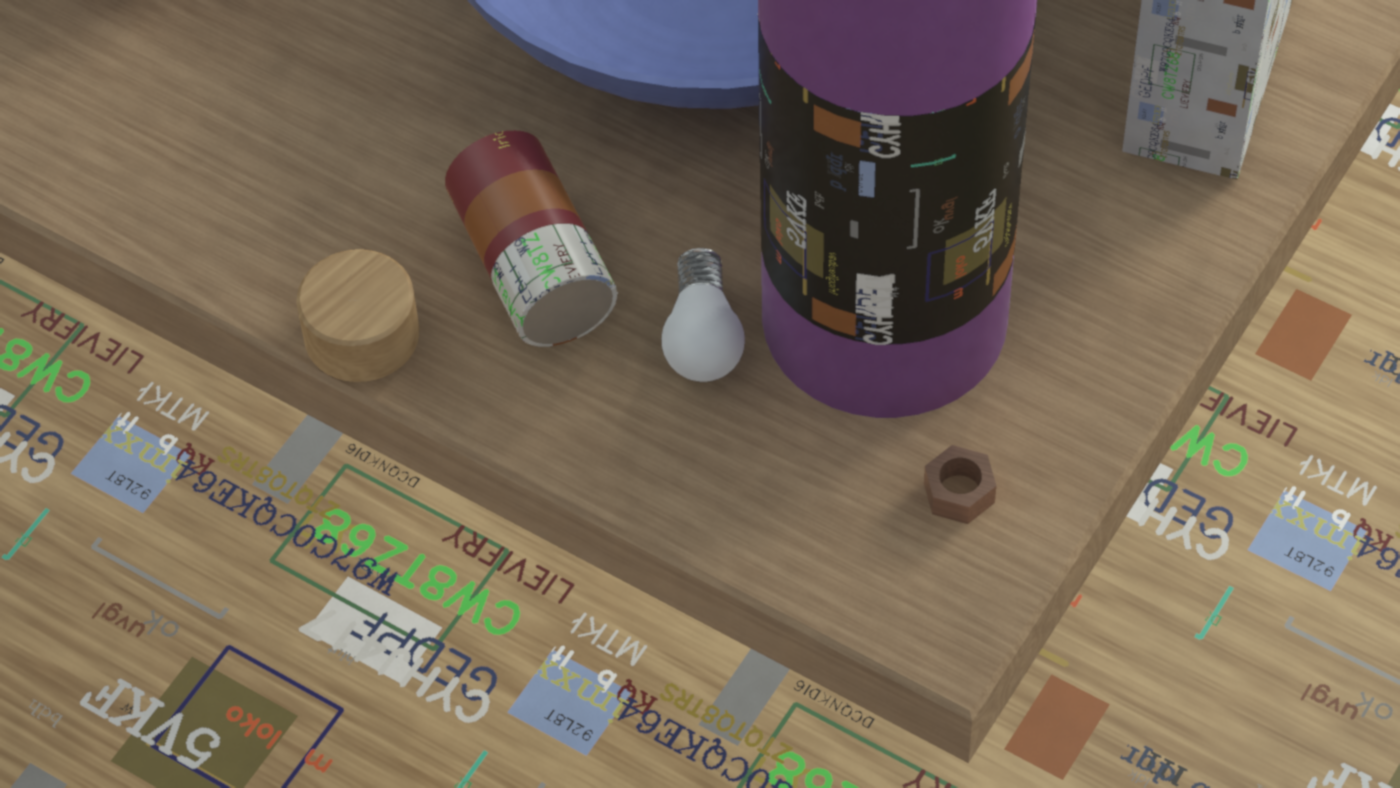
How far is the battery seen at (530, 238) located from the nut seen at (965, 467)? I need it in metres. 0.149
Measure the straight-line distance from the cylinder seen at (358, 315) to point (1015, 70). I need it in metres. 0.229
Between the bulb seen at (702, 321) and point (1045, 40), how far is it? I need it in metres. 0.170
